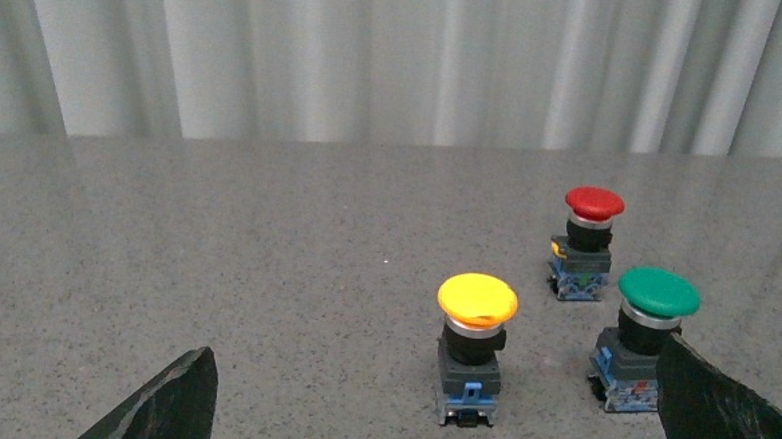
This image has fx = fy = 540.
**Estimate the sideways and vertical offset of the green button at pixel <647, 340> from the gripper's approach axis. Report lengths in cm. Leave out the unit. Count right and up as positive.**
(13, -10)

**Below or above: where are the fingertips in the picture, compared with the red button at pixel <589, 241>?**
below

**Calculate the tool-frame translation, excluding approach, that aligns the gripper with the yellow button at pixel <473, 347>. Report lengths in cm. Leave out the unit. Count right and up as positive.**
(4, -10)

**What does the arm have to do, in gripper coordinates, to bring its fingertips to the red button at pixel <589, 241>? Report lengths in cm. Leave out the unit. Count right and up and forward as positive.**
(13, -11, 24)

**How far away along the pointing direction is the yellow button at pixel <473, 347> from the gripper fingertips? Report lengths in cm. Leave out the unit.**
12

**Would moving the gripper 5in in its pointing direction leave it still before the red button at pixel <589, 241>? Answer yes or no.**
yes

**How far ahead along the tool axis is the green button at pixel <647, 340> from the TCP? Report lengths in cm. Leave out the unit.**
13

